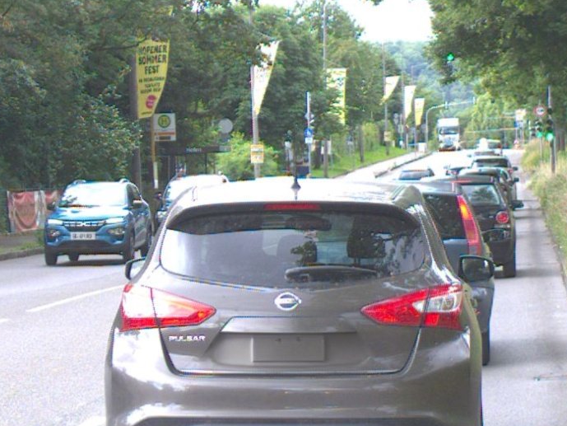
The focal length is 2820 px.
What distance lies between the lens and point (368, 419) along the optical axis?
487 inches

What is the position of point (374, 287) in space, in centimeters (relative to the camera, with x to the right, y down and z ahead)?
(40, 33, 1258)

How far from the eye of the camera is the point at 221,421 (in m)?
12.4

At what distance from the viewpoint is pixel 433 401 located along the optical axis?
12370 millimetres

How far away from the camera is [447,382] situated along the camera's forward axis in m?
12.4

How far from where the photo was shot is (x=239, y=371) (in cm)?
1250

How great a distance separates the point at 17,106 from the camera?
67.5 m

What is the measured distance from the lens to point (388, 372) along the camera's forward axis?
12520 millimetres

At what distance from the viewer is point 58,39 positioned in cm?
6393

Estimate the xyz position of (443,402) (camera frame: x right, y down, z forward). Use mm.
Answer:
(701, 824, 12406)

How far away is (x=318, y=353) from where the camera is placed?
12.5 metres

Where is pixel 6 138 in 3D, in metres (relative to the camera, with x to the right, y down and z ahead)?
(-7.01, -1.89, 71.35)
